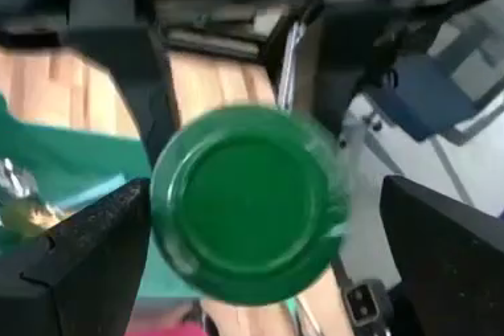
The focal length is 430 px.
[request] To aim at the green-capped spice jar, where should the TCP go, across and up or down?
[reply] 0.6 cm left and 1.1 cm up, roughly.
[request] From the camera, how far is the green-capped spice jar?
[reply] I'd estimate 9.0 cm.
